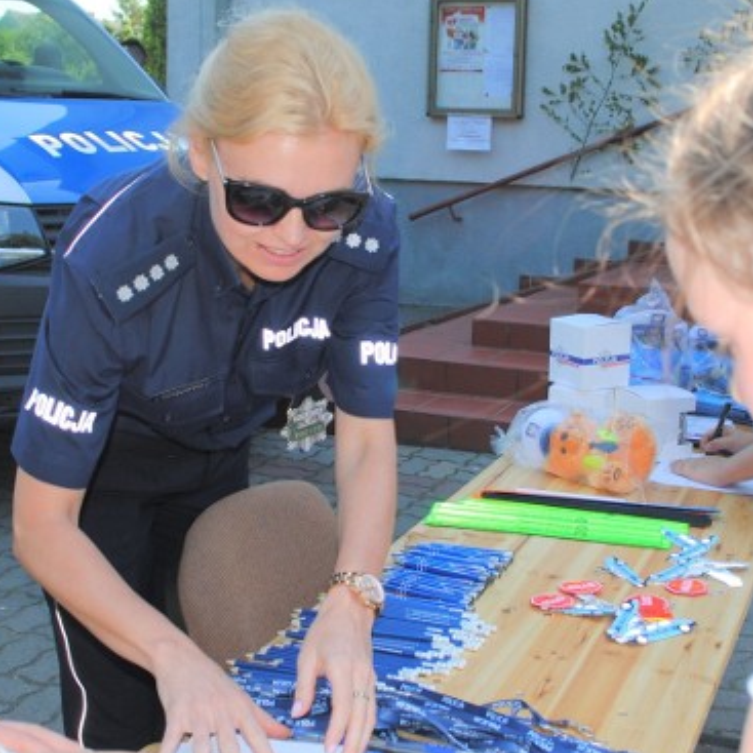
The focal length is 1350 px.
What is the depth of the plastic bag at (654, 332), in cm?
364.8
